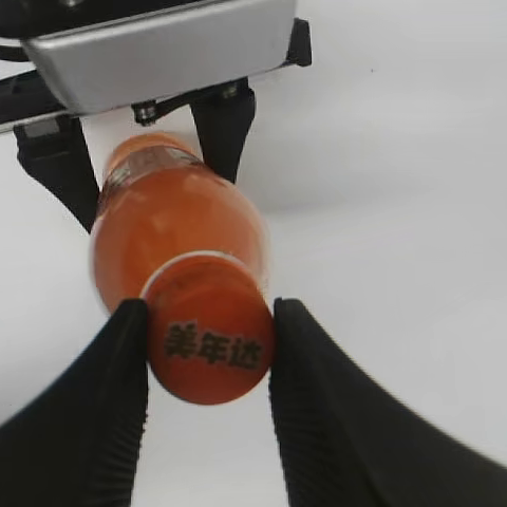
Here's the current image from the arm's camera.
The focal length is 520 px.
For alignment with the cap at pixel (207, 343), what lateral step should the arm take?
left 0.1 centimetres
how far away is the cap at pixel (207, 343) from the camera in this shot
10.7 centimetres
